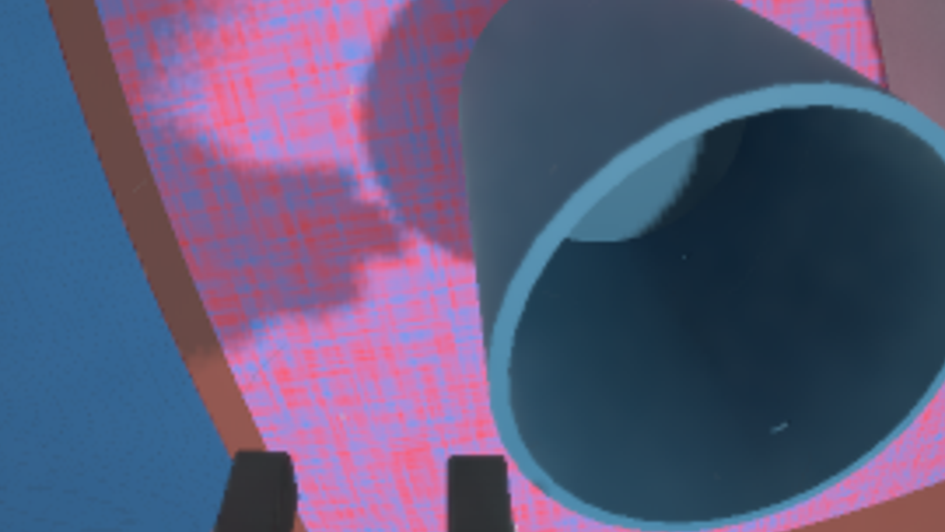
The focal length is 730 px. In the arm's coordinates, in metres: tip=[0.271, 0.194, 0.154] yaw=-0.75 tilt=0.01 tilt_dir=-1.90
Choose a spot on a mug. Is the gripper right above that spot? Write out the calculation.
Mug: pixel (708, 257)
Spot straight below the gripper: (393, 200)
Gap right in the picture ≈ 0.086 m
Gap up in the picture ≈ -0.003 m
Picture right, in the arm's axes = (cos(yaw), sin(yaw)) = (cos(-0.75), sin(-0.75)) = (0.732, -0.682)
Picture up, in the arm's axes = (-sin(yaw), cos(yaw)) = (0.682, 0.732)
Move = gap right × picture right + gap up × picture up = 0.086 × (0.732, -0.682) + (-0.003) × (0.682, 0.732) = (0.061, -0.061) m
Goal = tip + move = (0.271, 0.194) + (0.061, -0.061) = (0.332, 0.133) m
Length of the move = √(0.061² + (-0.061)²) = 0.086 m
Lined up (within 0.02 m)? 0.086 ≥ 0.02, so no
